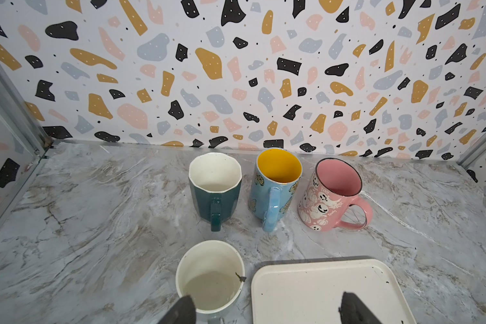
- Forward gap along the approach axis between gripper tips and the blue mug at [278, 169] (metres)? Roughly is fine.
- Roughly 0.33 metres
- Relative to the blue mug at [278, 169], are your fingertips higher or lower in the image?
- Lower
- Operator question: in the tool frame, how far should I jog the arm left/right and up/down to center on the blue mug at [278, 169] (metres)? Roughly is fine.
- 0.02 metres right / 0.08 metres down
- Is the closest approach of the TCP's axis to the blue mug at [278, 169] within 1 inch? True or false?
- False
